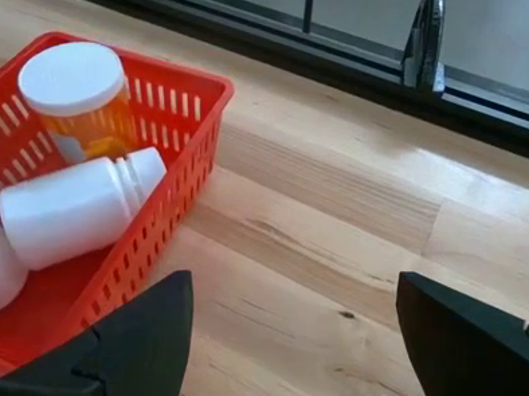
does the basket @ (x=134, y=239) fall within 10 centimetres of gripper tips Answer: Yep.
